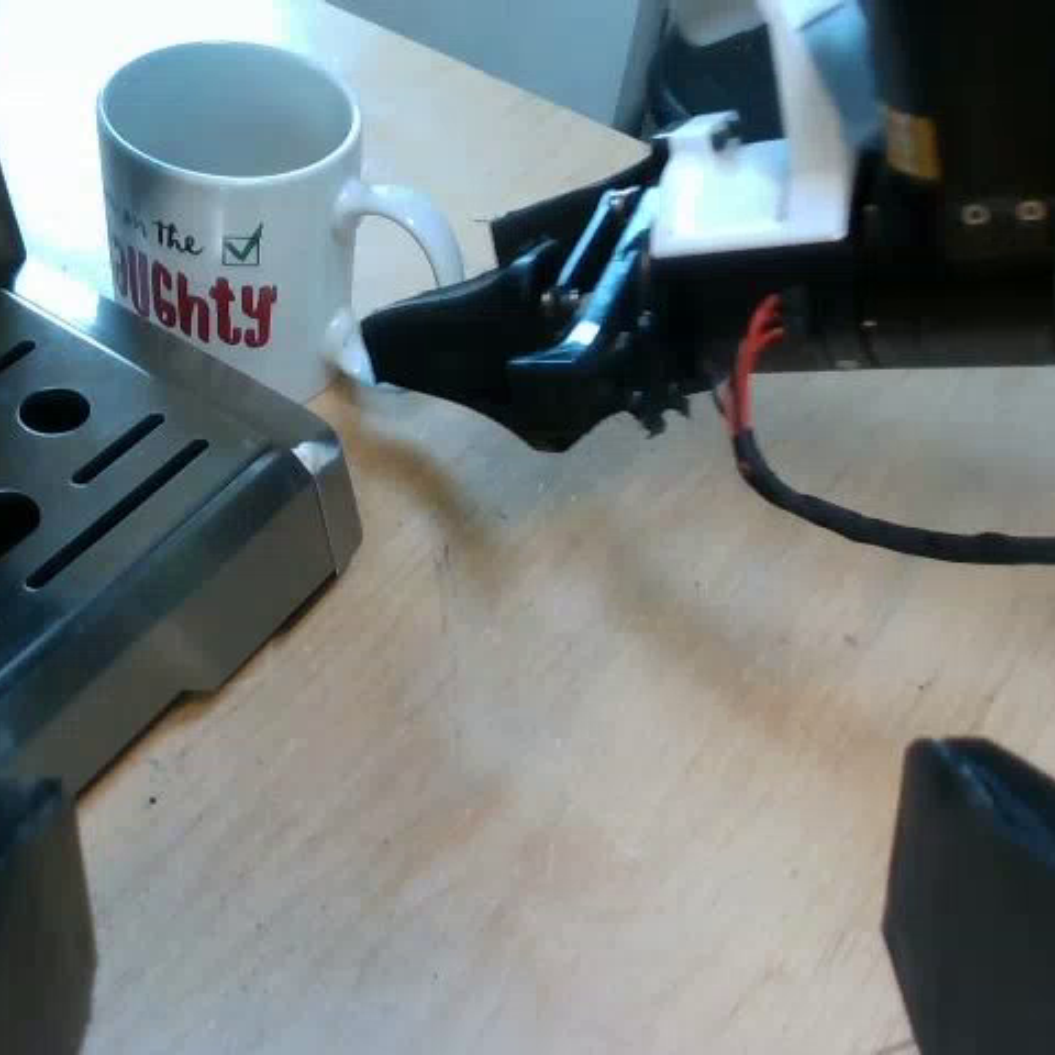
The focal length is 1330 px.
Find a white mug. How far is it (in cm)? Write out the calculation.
Location: (238, 196)
Endpoints: (110, 82), (350, 301)
Size in the image = √((350 - 110)² + (301 - 82)²) = 325 px
True size ≈ 9.8 cm
Depth = focal length × true size / size in the image = 1330 × 9.8 / 325 = 40.1 cm
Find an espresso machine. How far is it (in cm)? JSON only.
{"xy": [23, 522], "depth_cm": 34.7}
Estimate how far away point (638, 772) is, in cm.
37.8
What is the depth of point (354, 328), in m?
0.457
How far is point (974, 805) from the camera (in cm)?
10.3
